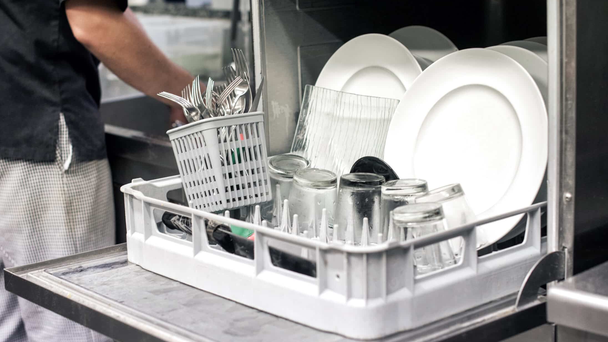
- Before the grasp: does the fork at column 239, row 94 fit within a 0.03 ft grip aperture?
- Nope
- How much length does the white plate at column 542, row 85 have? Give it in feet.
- Estimated 1.0 ft.
